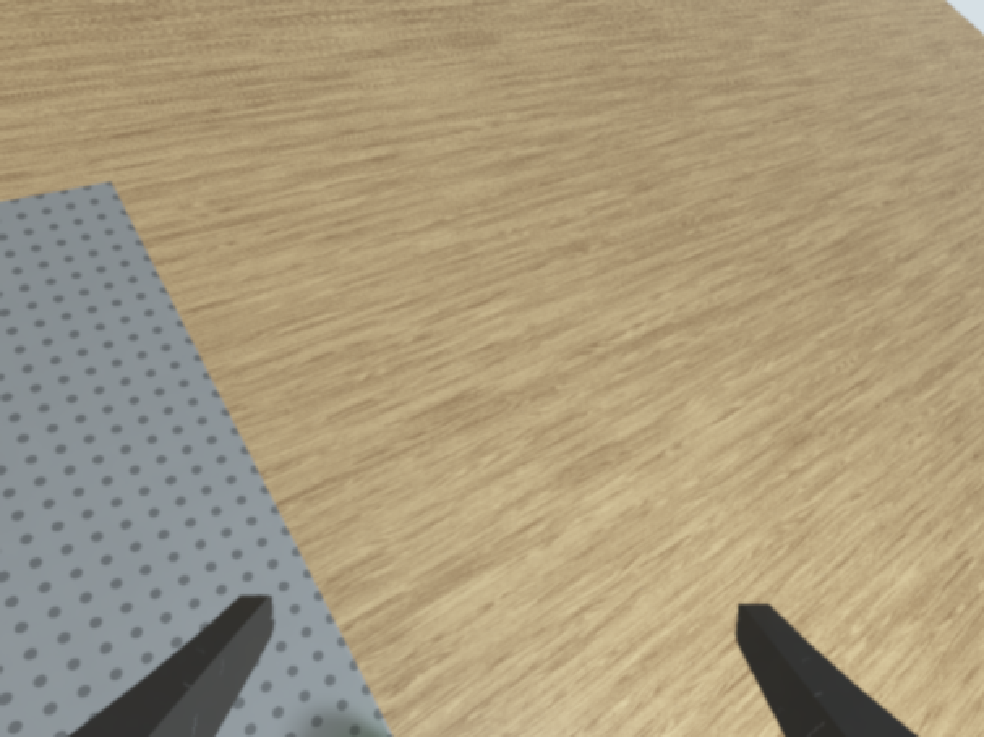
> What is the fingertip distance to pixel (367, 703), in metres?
0.281 metres
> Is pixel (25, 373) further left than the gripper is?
yes
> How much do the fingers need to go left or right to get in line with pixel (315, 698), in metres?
0.107 metres left
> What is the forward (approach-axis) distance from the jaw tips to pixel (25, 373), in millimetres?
275 millimetres
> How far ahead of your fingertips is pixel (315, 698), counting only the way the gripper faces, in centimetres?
20.1 centimetres
